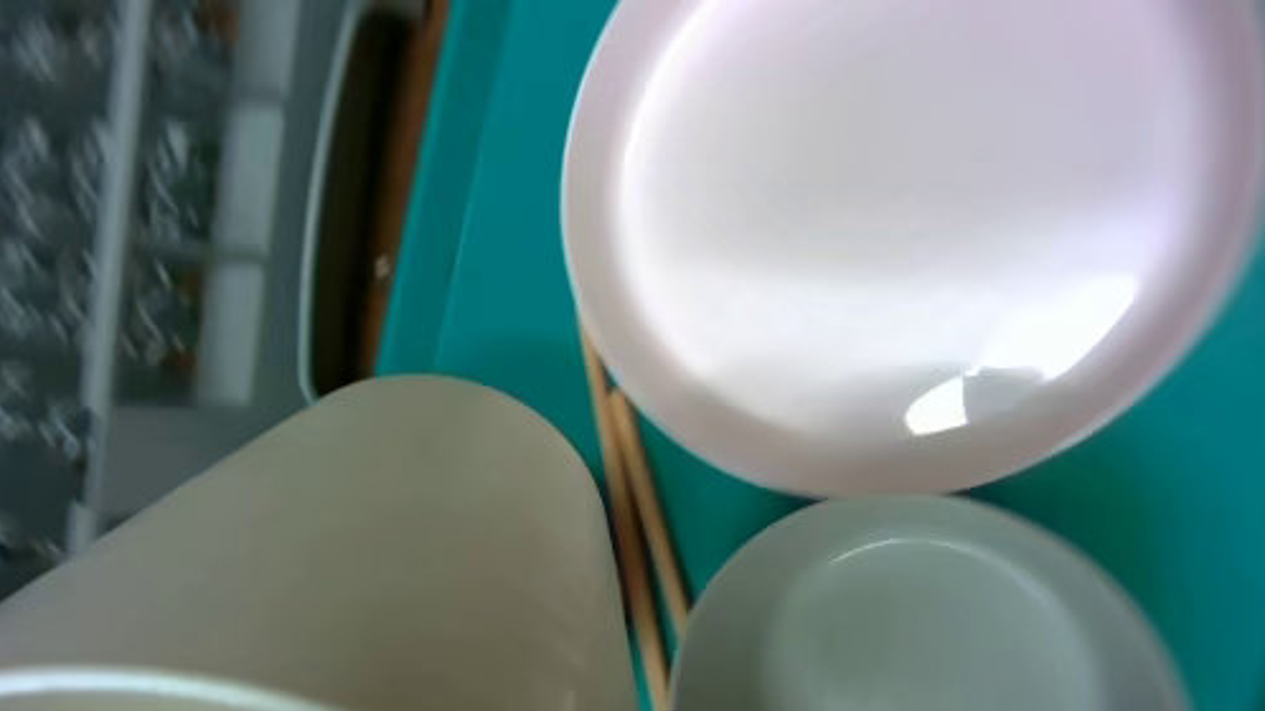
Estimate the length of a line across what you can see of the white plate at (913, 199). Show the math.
Actual span ≈ 18.1 cm
Edges: (567, 247), (1251, 247)
Span in the image = 1251 − 567 = 684 px
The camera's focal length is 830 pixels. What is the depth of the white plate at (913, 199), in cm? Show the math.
Distance = focal length × actual span ÷ span in the image = 830 × 18.1 ÷ 684 = 22.0 cm
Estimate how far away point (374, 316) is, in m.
0.312
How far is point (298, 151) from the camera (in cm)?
28.7
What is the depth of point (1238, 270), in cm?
20.5
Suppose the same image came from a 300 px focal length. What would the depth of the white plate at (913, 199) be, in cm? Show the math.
Distance = focal length × actual span ÷ span in the image = 300 × 18.1 ÷ 684 = 7.9 cm
